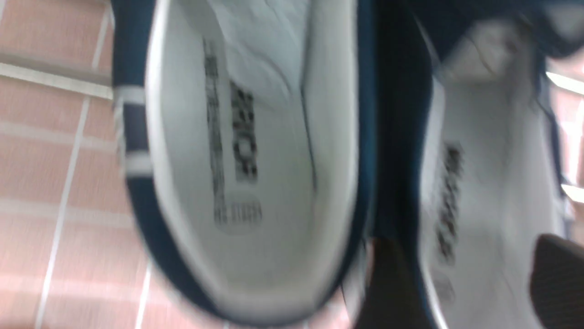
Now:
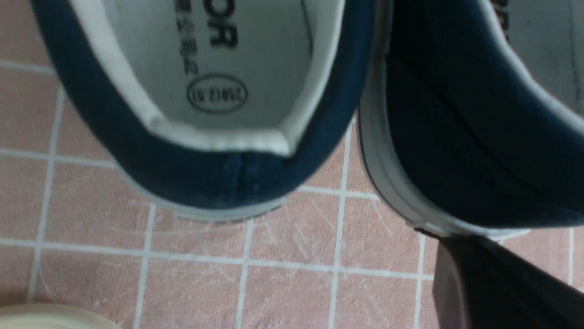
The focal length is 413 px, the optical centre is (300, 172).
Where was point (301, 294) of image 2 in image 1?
out of view
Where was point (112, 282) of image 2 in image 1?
out of view
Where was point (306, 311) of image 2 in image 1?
out of view
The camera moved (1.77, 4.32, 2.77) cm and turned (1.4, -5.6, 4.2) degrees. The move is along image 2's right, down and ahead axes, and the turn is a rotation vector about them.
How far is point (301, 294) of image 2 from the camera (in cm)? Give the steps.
In image 1: out of view, so can't triangulate
Depth: about 21.5 cm
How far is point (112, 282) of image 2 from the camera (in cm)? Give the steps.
In image 1: out of view, so can't triangulate
Depth: about 19.9 cm
